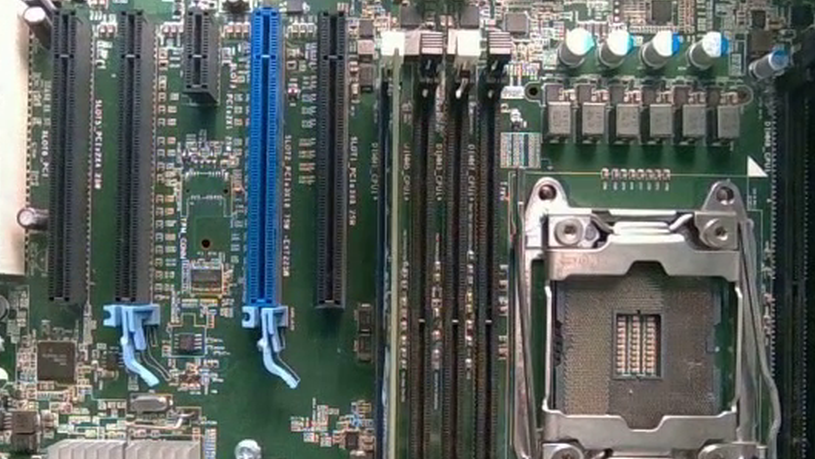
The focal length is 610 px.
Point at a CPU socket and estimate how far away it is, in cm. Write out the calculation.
Pixel: (640, 344)
Opposite edges: (515, 343), (763, 346)
Apparent size = √((763 − 515)² + (346 − 343)²) = 248 px
Real size ≈ 7.7 cm
Depth = focal length × real size ÷ apparent size = 610 × 7.7 ÷ 248 = 18.9 cm
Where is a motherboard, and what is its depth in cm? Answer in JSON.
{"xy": [310, 236], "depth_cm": 19.2}
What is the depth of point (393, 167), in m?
0.168
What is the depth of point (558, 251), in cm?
18.4
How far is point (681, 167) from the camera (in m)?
0.191
